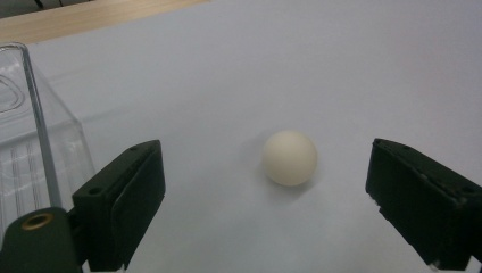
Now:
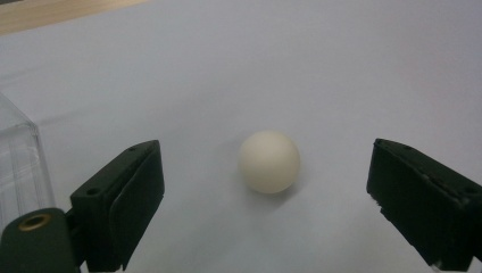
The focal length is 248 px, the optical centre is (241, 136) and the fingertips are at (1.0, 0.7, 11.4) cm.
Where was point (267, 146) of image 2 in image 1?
[287, 144]
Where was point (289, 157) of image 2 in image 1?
[306, 155]
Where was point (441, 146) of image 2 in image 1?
[443, 147]
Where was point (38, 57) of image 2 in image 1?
[78, 60]
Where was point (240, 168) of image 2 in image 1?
[263, 165]
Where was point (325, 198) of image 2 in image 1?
[337, 193]
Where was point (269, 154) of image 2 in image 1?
[288, 151]
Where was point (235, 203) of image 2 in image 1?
[258, 195]
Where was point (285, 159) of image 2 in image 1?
[303, 157]
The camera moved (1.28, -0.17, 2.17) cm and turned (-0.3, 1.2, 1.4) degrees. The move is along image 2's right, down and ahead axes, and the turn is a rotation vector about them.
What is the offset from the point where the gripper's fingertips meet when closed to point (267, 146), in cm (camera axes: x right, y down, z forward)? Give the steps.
In image 1: (287, 144)
Lens distortion: small
Without the rotation = (287, 144) rotated by (0.3, -1.2, -1.4) degrees = (282, 142)
Disparity in x = 282 - 267 = 15 px
Pixels from centre = 282 - 241 = 41 px
Depth = (focal length * move right - pixels from centre * move ahead) / disparity = (248 * 1.28 - 41 * 2.17) / 15 = (317.44 - 88.97) / 15 = 228.47 / 15 = 15.2 cm
Right of the camera = (x - centre x) * depth / focal length = (267 - 241) * 15.2 / 248 = 1.6 cm
Down from the camera = (y - centre y) * depth / focal length = (146 - 136) * 15.2 / 248 = 0.6 cm
From the fingertips = (right, down, depth) - fingertips = (1.6, 0.6, 15.2) - (1.0, 0.7, 11.4) = (0.6, -0.1, 3.8) cm
If I closed now, would that point be between the fingertips? no
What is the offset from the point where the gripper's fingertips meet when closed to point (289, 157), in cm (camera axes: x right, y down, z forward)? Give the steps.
In image 1: (306, 155)
Lens distortion: small
Without the rotation = (306, 155) rotated by (0.3, -1.2, -1.4) degrees = (301, 152)
Disparity in x = 301 - 289 = 12 px
Pixels from centre = 301 - 241 = 60 px
Depth = (focal length * move right - pixels from centre * move ahead) / disparity = (248 * 1.28 - 60 * 2.17) / 12 = (317.44 - 130.2) / 12 = 187.24 / 12 = 15.6 cm
Right of the camera = (x - centre x) * depth / focal length = (289 - 241) * 15.6 / 248 = 3.0 cm
Down from the camera = (y - centre y) * depth / focal length = (157 - 136) * 15.6 / 248 = 1.3 cm
From the fingertips = (right, down, depth) - fingertips = (3.0, 1.3, 15.6) - (1.0, 0.7, 11.4) = (2.0, 0.6, 4.2) cm
If I closed now, would that point be between the fingertips? no
